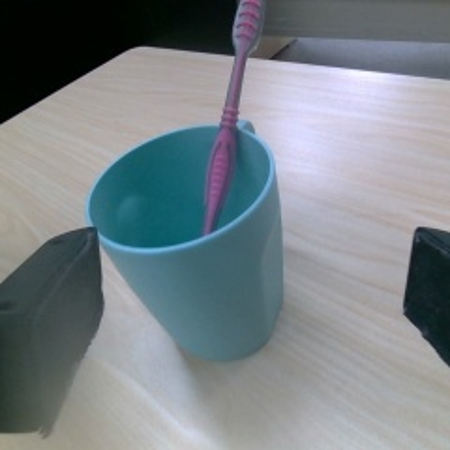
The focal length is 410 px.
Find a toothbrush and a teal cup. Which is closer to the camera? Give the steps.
Toothbrush: pixel (248, 36), depth ~ 19.9 cm
Teal cup: pixel (205, 280), depth ~ 16.6 cm
Comparison: 16.6 < 19.9
Closer: teal cup
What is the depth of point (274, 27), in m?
1.571
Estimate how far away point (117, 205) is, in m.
0.208
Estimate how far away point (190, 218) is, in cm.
24.1
